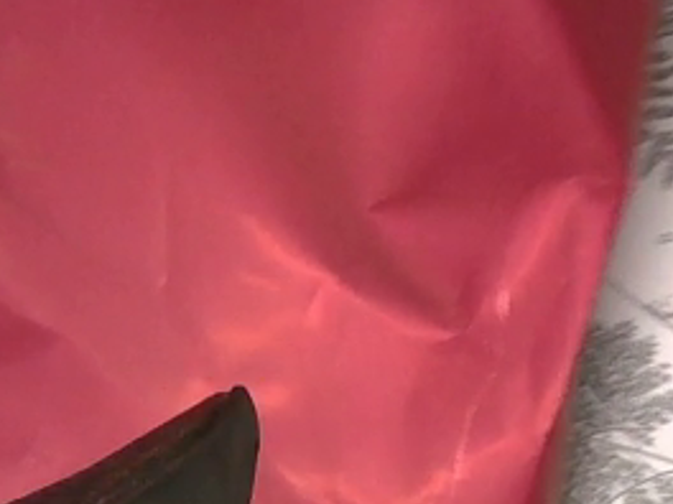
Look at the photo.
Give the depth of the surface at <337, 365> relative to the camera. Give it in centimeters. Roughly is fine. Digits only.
27
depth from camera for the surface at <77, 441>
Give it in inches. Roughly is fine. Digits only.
13
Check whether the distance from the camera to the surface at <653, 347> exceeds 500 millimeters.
no
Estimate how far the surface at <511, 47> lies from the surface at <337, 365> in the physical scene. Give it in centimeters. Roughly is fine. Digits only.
11
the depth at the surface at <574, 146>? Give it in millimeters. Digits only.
196
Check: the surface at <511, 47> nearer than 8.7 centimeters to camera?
no
